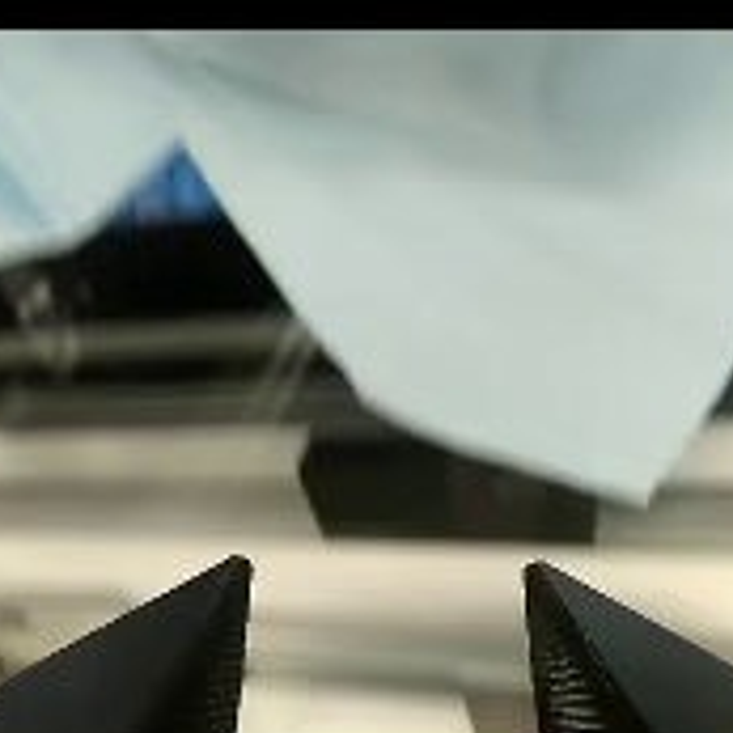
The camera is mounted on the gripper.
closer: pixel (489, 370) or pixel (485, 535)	pixel (489, 370)
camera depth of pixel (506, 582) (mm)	358
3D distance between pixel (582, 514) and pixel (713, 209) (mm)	118
